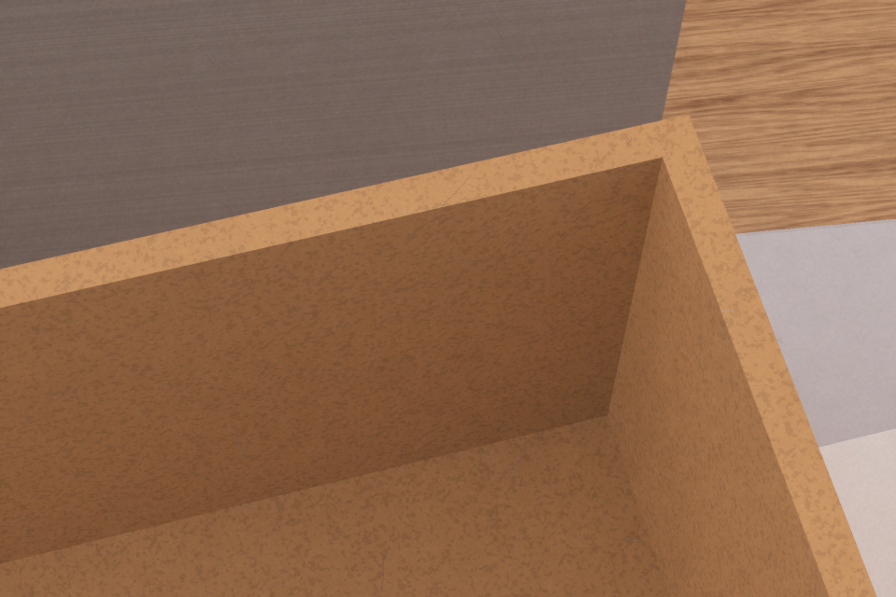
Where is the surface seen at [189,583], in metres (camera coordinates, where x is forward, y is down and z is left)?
(0.502, 0.065, 0.059)

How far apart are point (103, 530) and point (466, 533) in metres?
0.08

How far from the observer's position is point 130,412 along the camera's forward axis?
454 millimetres

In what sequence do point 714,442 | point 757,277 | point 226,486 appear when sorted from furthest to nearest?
1. point 757,277
2. point 226,486
3. point 714,442

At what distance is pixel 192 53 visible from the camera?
3.397 ft

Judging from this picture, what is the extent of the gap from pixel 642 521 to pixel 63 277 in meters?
0.17

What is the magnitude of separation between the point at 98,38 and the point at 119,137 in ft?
0.28

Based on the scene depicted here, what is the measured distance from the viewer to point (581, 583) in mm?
505

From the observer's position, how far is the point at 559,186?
42.0 centimetres

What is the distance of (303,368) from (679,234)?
0.09 meters

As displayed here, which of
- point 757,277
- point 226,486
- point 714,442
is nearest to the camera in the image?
point 714,442

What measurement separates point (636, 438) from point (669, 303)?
0.07 meters

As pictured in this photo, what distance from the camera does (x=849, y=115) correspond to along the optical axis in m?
1.70

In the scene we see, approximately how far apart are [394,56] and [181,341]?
63.7 cm

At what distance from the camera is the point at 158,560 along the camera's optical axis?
505 millimetres

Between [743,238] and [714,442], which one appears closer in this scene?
[714,442]

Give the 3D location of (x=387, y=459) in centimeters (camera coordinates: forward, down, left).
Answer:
(51.2, 3.8, 1.4)

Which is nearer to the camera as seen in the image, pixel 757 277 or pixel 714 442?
pixel 714 442

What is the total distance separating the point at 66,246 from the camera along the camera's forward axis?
3.869 feet

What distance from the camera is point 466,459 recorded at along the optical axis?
0.52m

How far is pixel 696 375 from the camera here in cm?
43.4

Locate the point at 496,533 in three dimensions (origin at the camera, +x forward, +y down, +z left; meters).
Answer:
(0.510, 0.055, -0.011)
